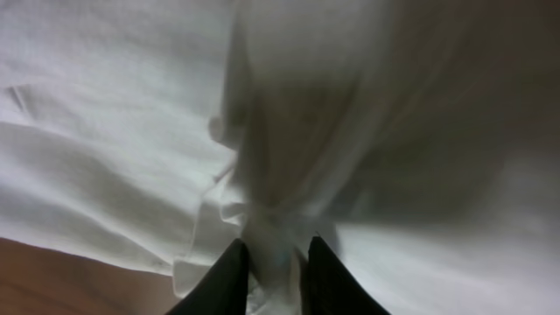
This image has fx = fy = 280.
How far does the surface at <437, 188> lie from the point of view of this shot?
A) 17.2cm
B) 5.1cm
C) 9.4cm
C
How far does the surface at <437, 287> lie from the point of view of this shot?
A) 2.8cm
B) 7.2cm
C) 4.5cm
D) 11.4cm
D
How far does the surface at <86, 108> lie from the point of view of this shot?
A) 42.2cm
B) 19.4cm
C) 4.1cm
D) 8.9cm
D
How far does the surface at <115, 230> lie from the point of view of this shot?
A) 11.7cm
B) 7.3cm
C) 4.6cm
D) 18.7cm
A
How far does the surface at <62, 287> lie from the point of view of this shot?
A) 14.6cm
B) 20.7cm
A
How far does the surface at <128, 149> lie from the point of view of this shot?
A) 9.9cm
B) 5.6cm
A
